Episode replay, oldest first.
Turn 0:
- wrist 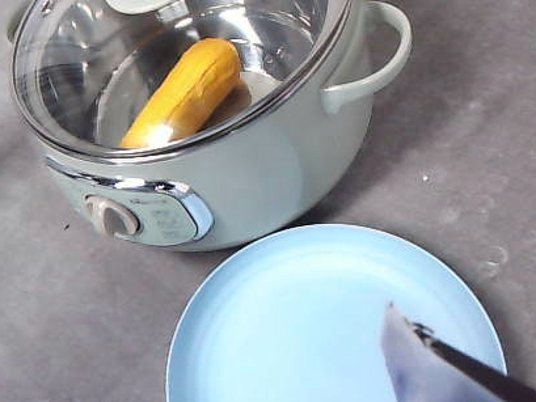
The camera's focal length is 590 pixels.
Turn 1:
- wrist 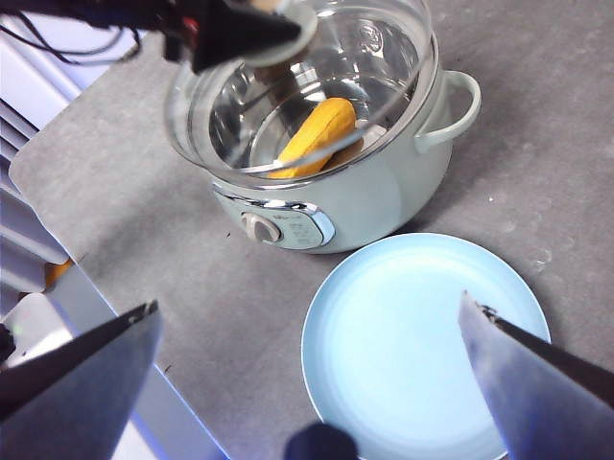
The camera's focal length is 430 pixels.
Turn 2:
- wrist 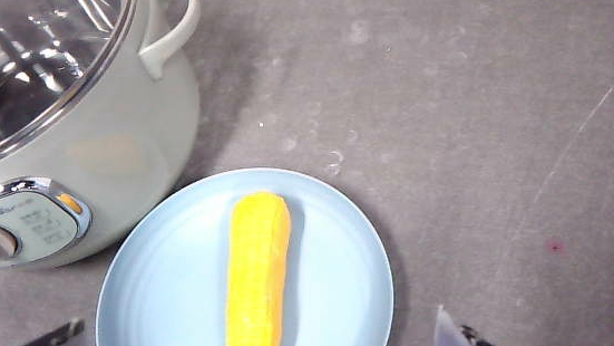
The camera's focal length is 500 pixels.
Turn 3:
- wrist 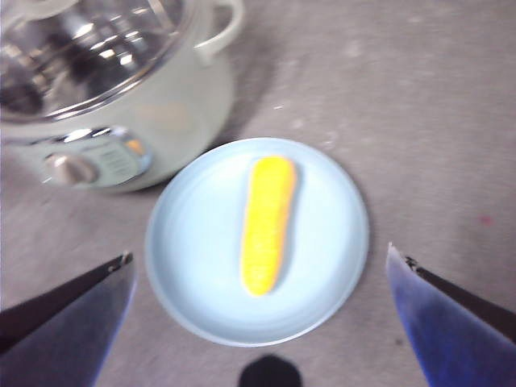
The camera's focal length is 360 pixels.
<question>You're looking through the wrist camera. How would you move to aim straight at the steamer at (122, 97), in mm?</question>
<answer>111 millimeters to the left; 39 millimeters up</answer>
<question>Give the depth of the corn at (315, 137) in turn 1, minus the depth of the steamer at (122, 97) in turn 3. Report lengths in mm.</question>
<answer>136 millimeters</answer>
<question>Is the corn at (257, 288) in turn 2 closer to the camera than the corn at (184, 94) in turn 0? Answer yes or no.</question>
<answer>yes</answer>
